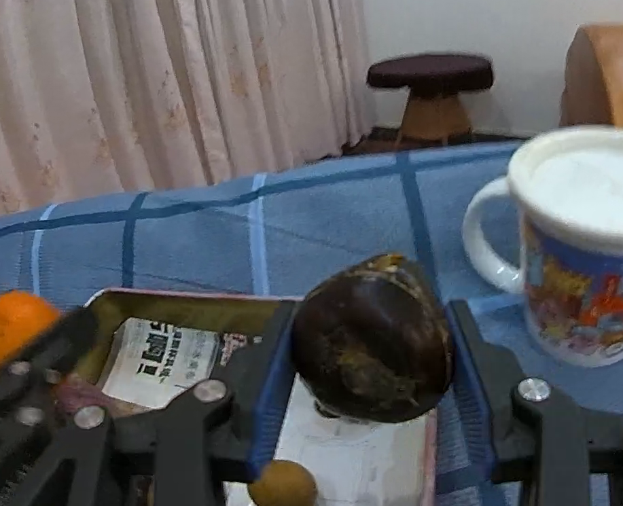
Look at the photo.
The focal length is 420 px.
<question>Can you tell how far the tray at (191, 300) is from the camera? Report lengths in cm. Roughly is fine. Number only.</question>
<answer>22</answer>
<question>From the camera, how far is the lidded white mug at (599, 253)? Report lengths in cm. Roughly is fine. Number only.</question>
<answer>13</answer>
<question>Estimate the distance between the camera and the surface at (97, 121). Report lengths in cm. Roughly is fine. Number only.</question>
<answer>112</answer>
<question>So how far away from us is the dark brown fruit at (373, 341) in this picture? Report lengths in cm. Roughly is fine. Number only.</question>
<answer>10</answer>
<question>Give the 3D distance separating the small tan round fruit at (283, 490) and the lidded white mug at (599, 253). Report lengths in cm. Roughly is fine. Number only.</question>
<answer>15</answer>
<question>How far back from the lens is the surface at (174, 164)? Report lengths in cm. Roughly is fine. Number only.</question>
<answer>139</answer>
<question>How far from the camera would you say the small tan round fruit at (283, 490) is? Report lengths in cm. Roughly is fine. Number only.</question>
<answer>14</answer>
<question>The surface at (412, 416) is it farther from camera than the surface at (384, 460)?</question>
<answer>no</answer>
